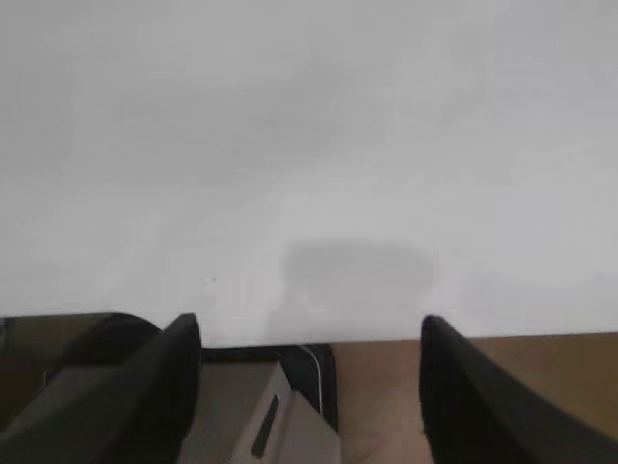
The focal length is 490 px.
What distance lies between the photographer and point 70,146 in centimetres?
38.1

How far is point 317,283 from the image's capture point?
0.33m

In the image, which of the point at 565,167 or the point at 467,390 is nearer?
the point at 467,390

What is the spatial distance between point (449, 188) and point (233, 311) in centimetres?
16.8

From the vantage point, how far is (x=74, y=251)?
0.35 meters

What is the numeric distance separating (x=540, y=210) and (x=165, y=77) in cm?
29.0

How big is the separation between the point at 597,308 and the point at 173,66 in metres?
0.34

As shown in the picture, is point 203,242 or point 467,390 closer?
point 467,390

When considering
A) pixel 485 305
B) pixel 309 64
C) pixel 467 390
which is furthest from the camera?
pixel 309 64

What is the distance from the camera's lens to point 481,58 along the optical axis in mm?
373

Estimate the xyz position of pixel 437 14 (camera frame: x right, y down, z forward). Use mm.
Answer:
(97, -161, 387)

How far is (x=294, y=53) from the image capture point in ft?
1.26

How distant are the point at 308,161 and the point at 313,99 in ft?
0.17

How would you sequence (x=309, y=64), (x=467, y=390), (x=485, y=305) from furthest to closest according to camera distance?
1. (x=309, y=64)
2. (x=485, y=305)
3. (x=467, y=390)

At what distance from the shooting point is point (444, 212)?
0.34 metres

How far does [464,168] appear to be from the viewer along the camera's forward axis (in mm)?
347

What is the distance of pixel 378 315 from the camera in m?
0.31

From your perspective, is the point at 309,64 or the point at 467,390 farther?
the point at 309,64

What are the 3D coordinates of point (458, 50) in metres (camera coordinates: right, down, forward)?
(0.110, -0.128, 0.376)

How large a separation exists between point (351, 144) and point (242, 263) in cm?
11.7

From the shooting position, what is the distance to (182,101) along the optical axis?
0.38 m

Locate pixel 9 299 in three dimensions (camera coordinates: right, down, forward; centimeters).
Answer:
(-20.5, 5.3, 33.8)

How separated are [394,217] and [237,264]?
0.367 feet
